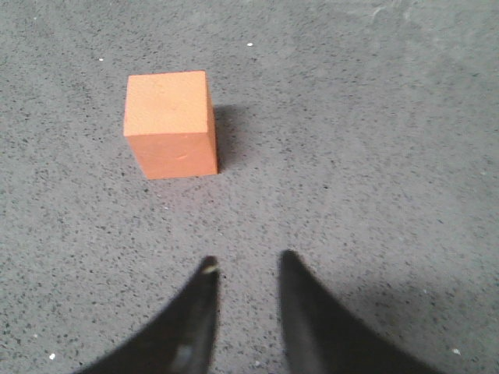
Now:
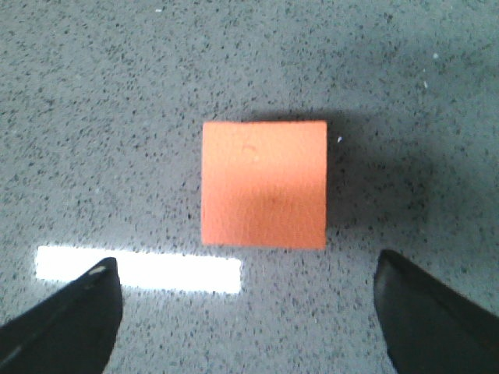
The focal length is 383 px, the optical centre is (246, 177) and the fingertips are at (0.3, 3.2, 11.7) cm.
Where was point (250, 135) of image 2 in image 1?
[158, 79]
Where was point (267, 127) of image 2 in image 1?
[168, 75]
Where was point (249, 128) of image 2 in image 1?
[157, 76]
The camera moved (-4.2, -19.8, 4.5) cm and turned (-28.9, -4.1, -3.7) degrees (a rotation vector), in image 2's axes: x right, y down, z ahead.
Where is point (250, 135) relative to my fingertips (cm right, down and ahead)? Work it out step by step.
Same point in image 1: (158, 79)
Lens distortion: small
Corrected for the turn = (158, 79) rotated by (28.9, 4.1, 3.7) degrees = (179, -186)
Parallax in y = -186 - 135 = -321 px
Pixels from centre = -186 - 177 = -363 px
Depth = (focal length · move down - pixels from centre · move ahead) / parallax = (383 · (-19.8) - (-363) · 4.5) / (-321) = (-7583.4 - (-1633.5)) / (-321) = -5949.9 / (-321) = 18.5 cm
Right of the camera = (x - centre x) · depth / focal length = (250 - 246) · 18.5 / 383 = 0.2 cm
Down from the camera = (y - centre y) · depth / focal length = (135 - 177) · 18.5 / 383 = -2.0 cm
Offset = (right, down, depth) - fingertips = (0.2, -2.0, 18.5) - (0.3, 3.2, 11.7) = (-0.1, -5.2, 6.8) cm
Would closing now pinch that exact spot? no
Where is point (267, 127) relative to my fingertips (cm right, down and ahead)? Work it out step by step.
Same point in image 1: (168, 75)
Lens distortion: small
Corrected for the turn = (168, 75) rotated by (28.9, 4.1, 3.7) degrees = (192, -193)
Parallax in y = -193 - 127 = -320 px
Pixels from centre = -193 - 177 = -370 px
Depth = (focal length · move down - pixels from centre · move ahead) / parallax = (383 · (-19.8) - (-370) · 4.5) / (-320) = (-7583.4 - (-1665)) / (-320) = -5918.4 / (-320) = 18.5 cm
Right of the camera = (x - centre x) · depth / focal length = (267 - 246) · 18.5 / 383 = 1.0 cm
Down from the camera = (y - centre y) · depth / focal length = (127 - 177) · 18.5 / 383 = -2.4 cm
Offset = (right, down, depth) - fingertips = (1.0, -2.4, 18.5) - (0.3, 3.2, 11.7) = (0.7, -5.6, 6.8) cm
Would closing now pinch that exact spot? no
